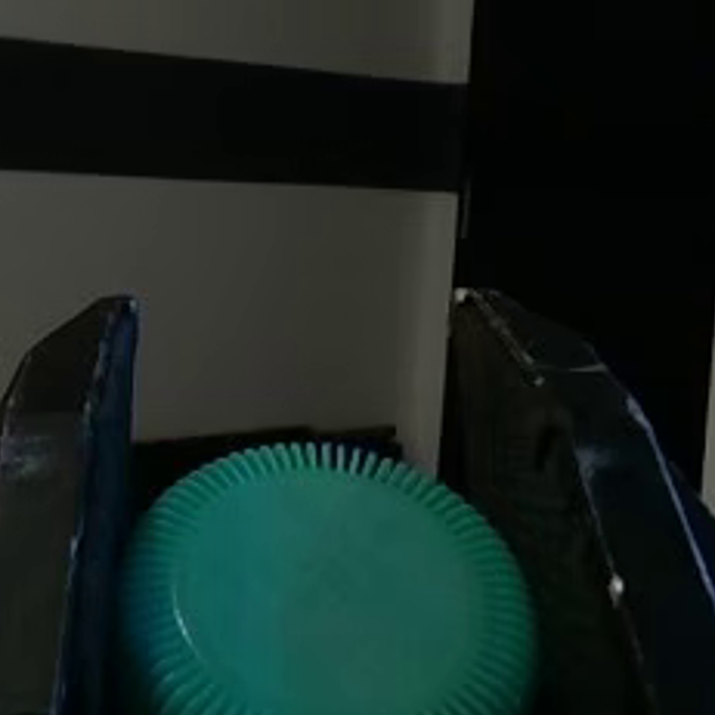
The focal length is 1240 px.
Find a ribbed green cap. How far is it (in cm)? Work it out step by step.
Position in the image: (326, 645)
Endpoints: (119, 682), (530, 682)
Span in the image = 530 - 119 = 411 px
True span ≈ 2.5 cm
Distance = focal length × true span / span in the image = 1240 × 2.5 / 411 = 7.5 cm
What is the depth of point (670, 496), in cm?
7.6
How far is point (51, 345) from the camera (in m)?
0.092
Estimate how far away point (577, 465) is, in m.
0.078
